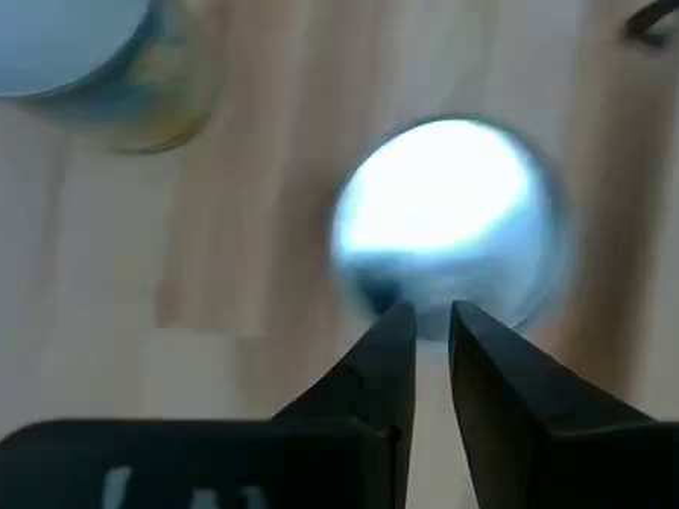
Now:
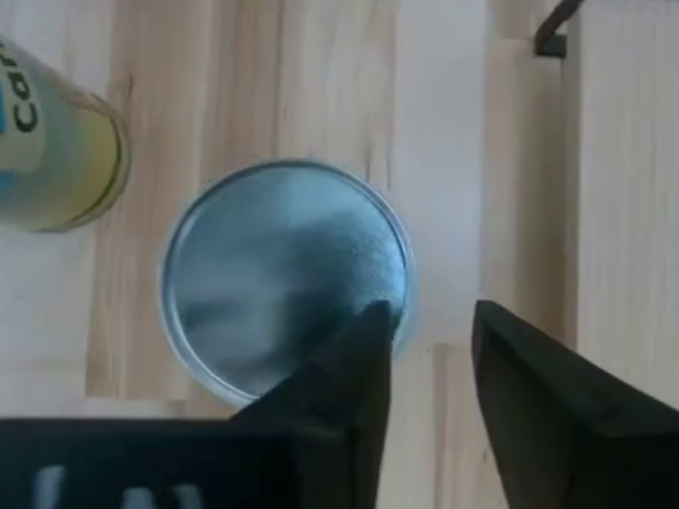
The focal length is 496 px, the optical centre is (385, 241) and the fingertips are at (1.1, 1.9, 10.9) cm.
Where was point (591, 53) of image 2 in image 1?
out of view
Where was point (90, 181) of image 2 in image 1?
[193, 108]
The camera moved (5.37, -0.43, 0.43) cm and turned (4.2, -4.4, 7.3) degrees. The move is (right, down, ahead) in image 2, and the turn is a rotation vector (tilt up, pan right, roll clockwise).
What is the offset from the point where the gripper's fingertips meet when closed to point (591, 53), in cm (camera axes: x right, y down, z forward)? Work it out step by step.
Match in image 1: out of view, so can't triangulate
Depth ≈ 19.8 cm
Right of the camera = (x − centre x) × depth ÷ focal length = (591 − 385) × 19.8 ÷ 496 = 8.2 cm
Down from the camera = (y − centre y) × depth ÷ focal length = (53 − 241) × 19.8 ÷ 496 = -7.5 cm
From the fingertips = (right, down, depth) − fingertips = (8.2, -7.5, 19.8) − (1.1, 1.9, 10.9) = (7.1, -9.4, 8.9) cm
Between the fingers? no
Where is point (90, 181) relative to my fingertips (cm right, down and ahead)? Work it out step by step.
Match in image 1: (193, 108)
Lens distortion: small
Corrected for the turn = (193, 108) rotated by (-4.2, 4.4, -7.3) degrees = (226, 171)
Shift in x = 226 − 90 = 136 px
Pixels from centre = 226 − 385 = -159 px
Depth = (focal length × move right − pixels from centre × move ahead) ÷ shift = (496 × 5.37 − (-159) × 0.43) ÷ 136 = (2663.52 − (-68.37)) ÷ 136 = 2731.89 ÷ 136 = 20.1 cm
Right of the camera = (x − centre x) × depth ÷ focal length = (90 − 385) × 20.1 ÷ 496 = -12.0 cm
Down from the camera = (y − centre y) × depth ÷ focal length = (181 − 241) × 20.1 ÷ 496 = -2.4 cm
From the fingertips = (right, down, depth) − fingertips = (-12.0, -2.4, 20.1) − (1.1, 1.9, 10.9) = (-13.1, -4.3, 9.2) cm
Between the fingers? no
